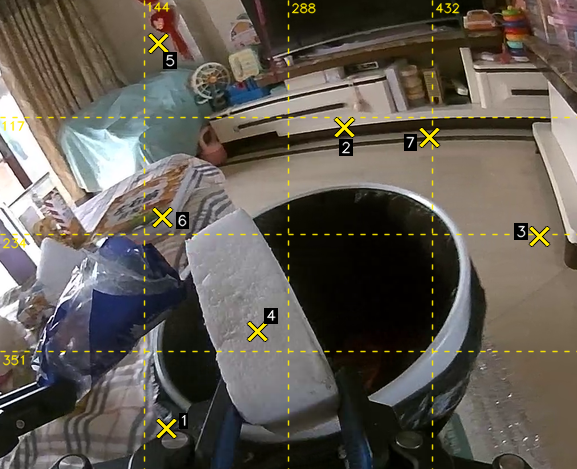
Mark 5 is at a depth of 2.18m.
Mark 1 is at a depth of 0.18m.
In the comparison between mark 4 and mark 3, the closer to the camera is mark 4.
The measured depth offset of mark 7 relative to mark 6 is 1.07m.
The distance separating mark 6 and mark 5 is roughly 2.39m.
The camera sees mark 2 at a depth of 1.69m.
